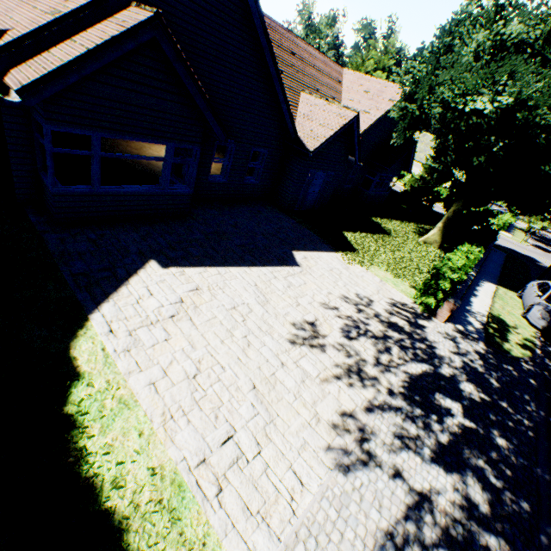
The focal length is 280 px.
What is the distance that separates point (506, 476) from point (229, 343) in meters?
6.43

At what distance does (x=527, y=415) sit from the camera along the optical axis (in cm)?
759

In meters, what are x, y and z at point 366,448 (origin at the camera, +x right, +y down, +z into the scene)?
(1.74, 3.30, 5.27)

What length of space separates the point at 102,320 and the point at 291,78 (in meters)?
15.0

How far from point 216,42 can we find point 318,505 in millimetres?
12097

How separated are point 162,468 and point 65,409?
68.3 inches

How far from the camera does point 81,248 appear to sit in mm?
7152

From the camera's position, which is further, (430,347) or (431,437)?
(430,347)

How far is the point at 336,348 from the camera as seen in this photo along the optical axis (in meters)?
7.29

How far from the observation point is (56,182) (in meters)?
7.38

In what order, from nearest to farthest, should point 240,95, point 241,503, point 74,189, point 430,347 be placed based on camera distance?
point 241,503 → point 74,189 → point 430,347 → point 240,95

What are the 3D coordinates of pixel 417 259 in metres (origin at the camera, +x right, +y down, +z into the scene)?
(7.88, -0.89, 15.34)

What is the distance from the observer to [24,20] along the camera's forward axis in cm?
620

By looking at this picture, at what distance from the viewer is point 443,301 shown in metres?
10.2

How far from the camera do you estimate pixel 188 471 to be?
13.3 feet

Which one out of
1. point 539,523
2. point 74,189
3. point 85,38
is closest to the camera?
point 539,523

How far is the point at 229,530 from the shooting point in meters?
3.68

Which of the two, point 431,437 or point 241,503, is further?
point 431,437

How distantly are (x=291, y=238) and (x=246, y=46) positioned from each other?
6982 millimetres

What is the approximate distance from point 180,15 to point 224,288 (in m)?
7.75

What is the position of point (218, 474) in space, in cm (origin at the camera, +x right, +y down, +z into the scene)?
(-86, 300, 414)

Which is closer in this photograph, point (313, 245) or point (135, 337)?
point (135, 337)

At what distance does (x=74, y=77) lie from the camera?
5.71m
